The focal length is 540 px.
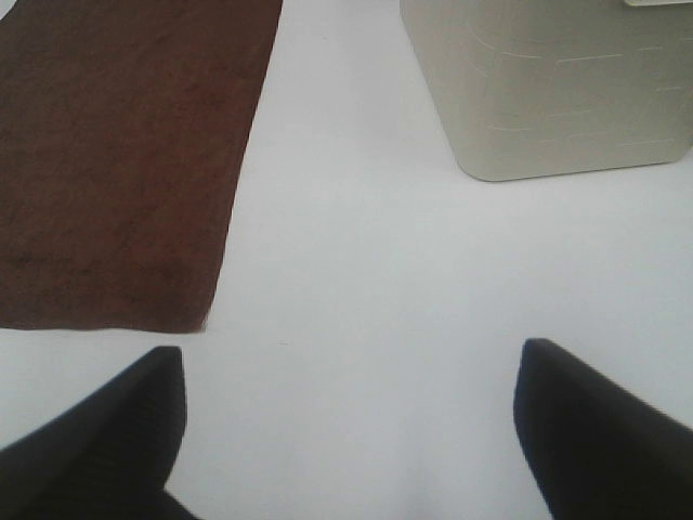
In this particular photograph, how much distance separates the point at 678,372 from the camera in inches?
14.19

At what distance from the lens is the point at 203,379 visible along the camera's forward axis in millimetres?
363

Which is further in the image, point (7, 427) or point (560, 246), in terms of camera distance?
point (560, 246)

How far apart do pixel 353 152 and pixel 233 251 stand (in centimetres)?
14.7

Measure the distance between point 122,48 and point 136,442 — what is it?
0.593m

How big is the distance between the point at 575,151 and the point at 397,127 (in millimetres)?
159

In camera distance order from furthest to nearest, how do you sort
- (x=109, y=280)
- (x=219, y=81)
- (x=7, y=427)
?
(x=219, y=81), (x=109, y=280), (x=7, y=427)

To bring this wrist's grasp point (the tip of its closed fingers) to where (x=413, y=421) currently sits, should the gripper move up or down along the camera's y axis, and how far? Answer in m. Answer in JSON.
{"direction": "down", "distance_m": 0.082}

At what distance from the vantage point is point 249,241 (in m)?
0.434

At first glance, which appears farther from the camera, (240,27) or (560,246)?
(240,27)

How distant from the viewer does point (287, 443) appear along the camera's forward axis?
1.102 ft

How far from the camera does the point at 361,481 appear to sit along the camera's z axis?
322 mm

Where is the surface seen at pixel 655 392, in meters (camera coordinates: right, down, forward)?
(0.199, 0.097, 0.352)

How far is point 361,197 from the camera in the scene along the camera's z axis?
46.0cm

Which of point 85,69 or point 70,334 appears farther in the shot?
point 85,69

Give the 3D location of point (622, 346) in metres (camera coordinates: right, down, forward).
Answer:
(0.188, 0.071, 0.373)

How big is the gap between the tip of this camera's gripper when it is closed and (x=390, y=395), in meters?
0.244

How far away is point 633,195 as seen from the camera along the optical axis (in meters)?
0.458

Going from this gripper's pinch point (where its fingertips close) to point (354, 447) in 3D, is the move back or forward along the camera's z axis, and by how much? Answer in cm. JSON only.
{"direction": "forward", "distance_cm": 21.3}

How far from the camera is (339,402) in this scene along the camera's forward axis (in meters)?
0.351

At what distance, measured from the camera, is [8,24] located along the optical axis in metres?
0.623

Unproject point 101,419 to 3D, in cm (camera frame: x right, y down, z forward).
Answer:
(-3.9, 2.8, 8.6)

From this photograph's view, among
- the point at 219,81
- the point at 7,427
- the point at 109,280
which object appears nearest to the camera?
the point at 7,427

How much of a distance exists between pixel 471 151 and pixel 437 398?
20.6 cm

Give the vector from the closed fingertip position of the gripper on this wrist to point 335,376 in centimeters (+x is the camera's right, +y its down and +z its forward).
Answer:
(-0.8, 5.9, 24.2)

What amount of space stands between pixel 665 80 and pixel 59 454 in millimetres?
437

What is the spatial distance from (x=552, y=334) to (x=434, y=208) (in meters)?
0.136
